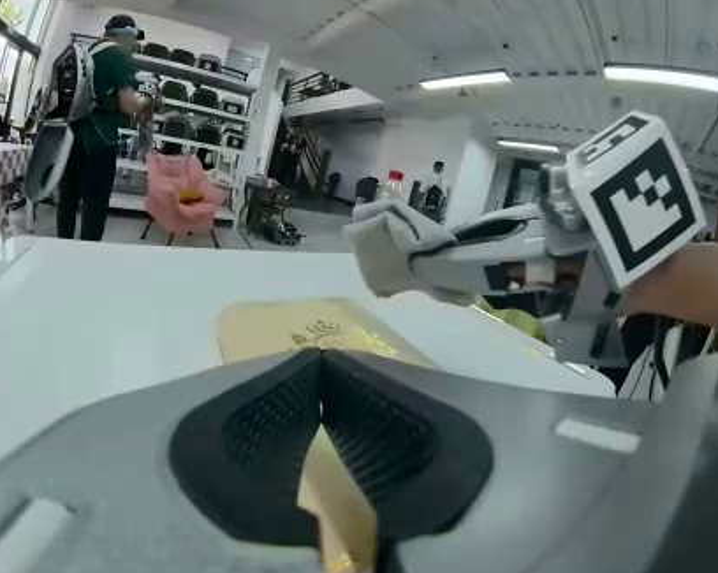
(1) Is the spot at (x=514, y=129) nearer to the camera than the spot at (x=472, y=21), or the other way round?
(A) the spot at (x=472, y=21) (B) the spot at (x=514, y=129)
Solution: A
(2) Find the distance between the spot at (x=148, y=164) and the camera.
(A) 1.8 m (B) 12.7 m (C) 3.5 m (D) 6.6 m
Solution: A
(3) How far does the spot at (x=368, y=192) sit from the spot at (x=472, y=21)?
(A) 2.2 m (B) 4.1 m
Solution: B
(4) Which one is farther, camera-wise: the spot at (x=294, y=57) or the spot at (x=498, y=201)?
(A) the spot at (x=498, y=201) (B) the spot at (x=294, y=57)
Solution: A
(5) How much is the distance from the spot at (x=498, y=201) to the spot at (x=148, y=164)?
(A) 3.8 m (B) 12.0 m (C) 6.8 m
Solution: C
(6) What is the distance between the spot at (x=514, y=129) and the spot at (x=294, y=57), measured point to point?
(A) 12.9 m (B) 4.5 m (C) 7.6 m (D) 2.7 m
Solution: B
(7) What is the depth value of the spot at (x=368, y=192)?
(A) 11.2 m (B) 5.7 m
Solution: B
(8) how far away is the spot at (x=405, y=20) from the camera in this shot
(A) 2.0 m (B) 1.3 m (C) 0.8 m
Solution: A
